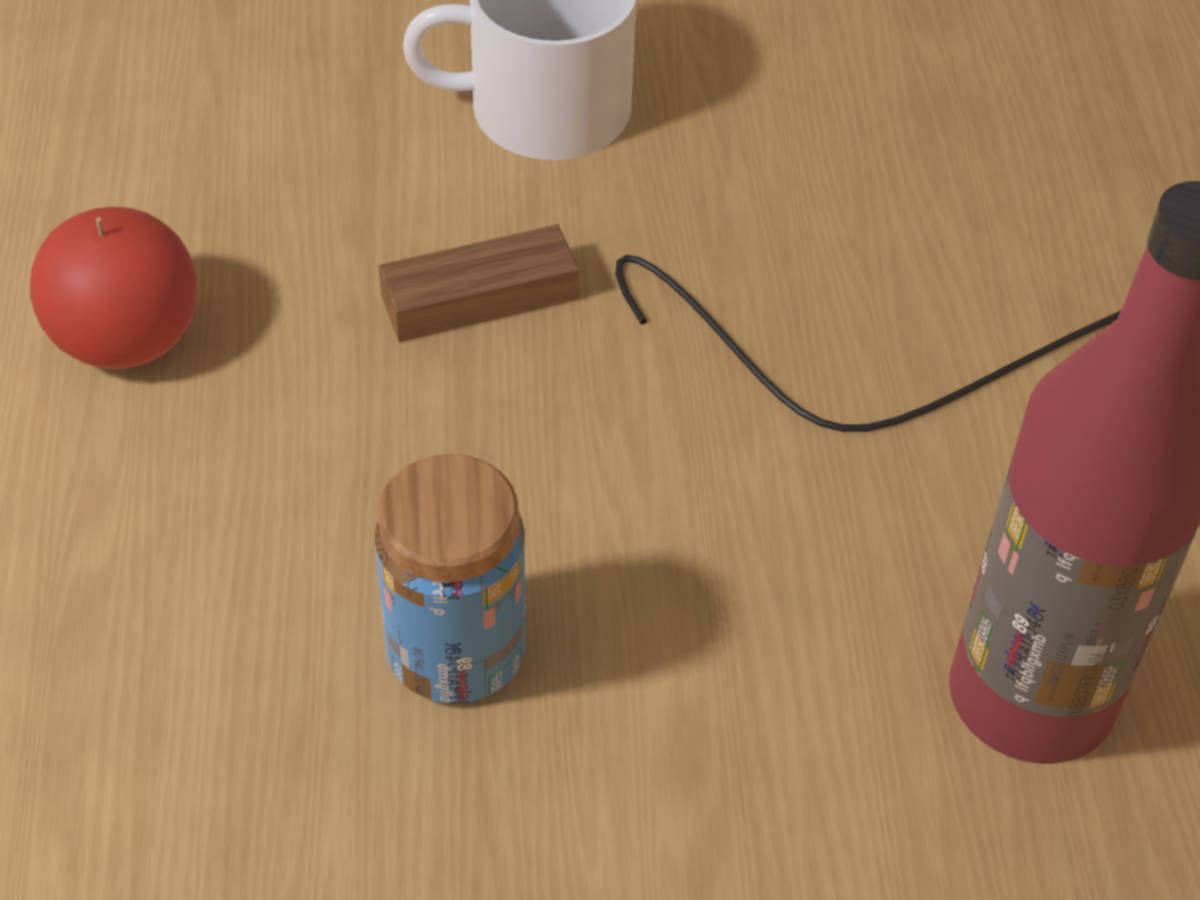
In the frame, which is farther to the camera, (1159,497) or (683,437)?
(683,437)

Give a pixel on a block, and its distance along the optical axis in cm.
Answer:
[479,282], 103.8 cm

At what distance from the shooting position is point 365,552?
0.964 m

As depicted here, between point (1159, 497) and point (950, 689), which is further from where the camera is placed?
point (950, 689)

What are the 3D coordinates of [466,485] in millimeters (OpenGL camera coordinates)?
(-55, -15, -853)

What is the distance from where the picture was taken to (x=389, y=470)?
0.994 m

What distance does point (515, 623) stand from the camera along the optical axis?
34.93 inches

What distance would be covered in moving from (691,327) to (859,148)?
165 millimetres

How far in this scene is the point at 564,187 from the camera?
1.116m

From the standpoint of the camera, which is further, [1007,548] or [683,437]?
[683,437]

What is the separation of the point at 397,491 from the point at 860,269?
340 mm

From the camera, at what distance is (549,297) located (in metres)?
1.055

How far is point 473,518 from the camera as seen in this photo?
0.843m

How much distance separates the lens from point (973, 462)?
1006mm

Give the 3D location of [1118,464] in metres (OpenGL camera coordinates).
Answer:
(0.188, -0.005, -0.750)

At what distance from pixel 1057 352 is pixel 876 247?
11.2 cm

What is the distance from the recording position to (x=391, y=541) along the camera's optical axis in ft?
2.743

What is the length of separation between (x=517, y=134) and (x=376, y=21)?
138 millimetres

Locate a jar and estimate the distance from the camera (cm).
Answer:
[452,577], 83.6 cm
